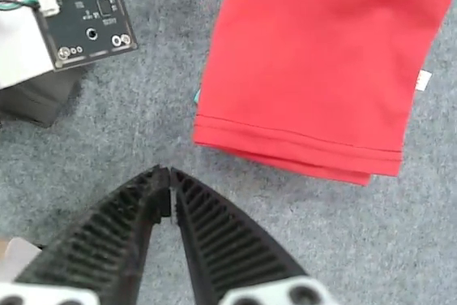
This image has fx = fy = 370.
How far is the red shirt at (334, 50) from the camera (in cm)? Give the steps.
Physical span ≈ 14.4 cm
Opposite edges: (217, 20), (419, 72)
Apparent span = √((419 - 217)² + (72 - 20)²) = 209 px
Distance = focal length × physical span / apparent span = 370 × 14.4 / 209 = 25.5 cm
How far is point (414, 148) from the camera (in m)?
0.38
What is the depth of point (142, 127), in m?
0.28
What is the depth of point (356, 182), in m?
0.27
